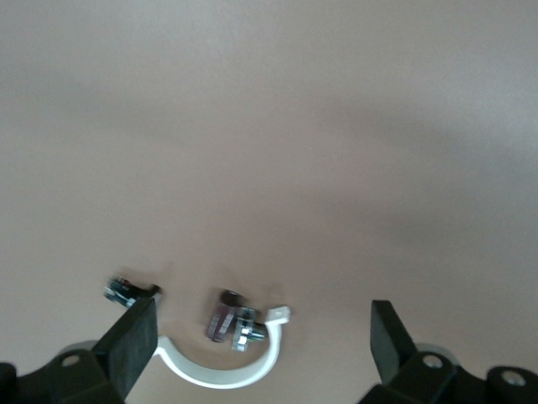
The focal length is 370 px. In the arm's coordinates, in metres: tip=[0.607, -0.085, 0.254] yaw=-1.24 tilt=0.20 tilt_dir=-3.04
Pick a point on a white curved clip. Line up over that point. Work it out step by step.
White curved clip: pixel (223, 380)
Spot straight below the gripper: (287, 173)
Error right in the picture ≈ -0.093 m
Error up in the picture ≈ -0.289 m
Picture right, in the arm's axes = (cos(yaw), sin(yaw)) = (cos(-1.24), sin(-1.24)) = (0.325, -0.946)
Picture up, in the arm's axes = (-sin(yaw), cos(yaw)) = (0.946, 0.325)
Move = error right × picture right + error up × picture up = -0.093 × (0.325, -0.946) + (-0.289) × (0.946, 0.325) = (-0.304, -0.006) m
Goal = tip + move = (0.607, -0.085) + (-0.304, -0.006) = (0.303, -0.091) m
Distance to move = √((-0.304)² + (-0.006)²) = 0.304 m
Lined up before moving (within 0.02 m)? 0.304 ≥ 0.02, so no
